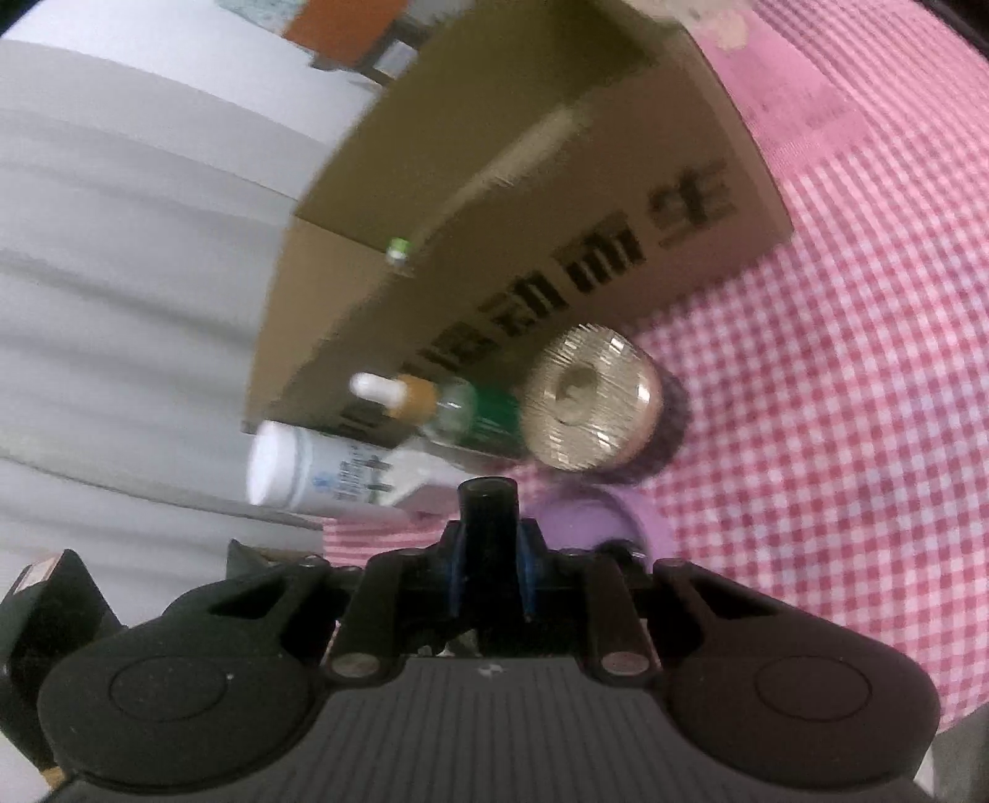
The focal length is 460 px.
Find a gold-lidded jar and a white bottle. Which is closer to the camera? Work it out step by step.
Gold-lidded jar: at (592, 403), depth ≈ 15.8 cm
White bottle: at (300, 469), depth ≈ 23.7 cm
Compare the depths: 15.8 < 23.7
Closer: gold-lidded jar
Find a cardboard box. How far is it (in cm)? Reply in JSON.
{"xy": [561, 157], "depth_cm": 11.4}
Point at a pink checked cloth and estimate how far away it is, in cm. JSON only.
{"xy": [829, 478], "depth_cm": 12.4}
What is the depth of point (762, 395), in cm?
14.9
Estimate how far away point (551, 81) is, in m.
0.259
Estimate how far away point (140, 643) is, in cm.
4.6
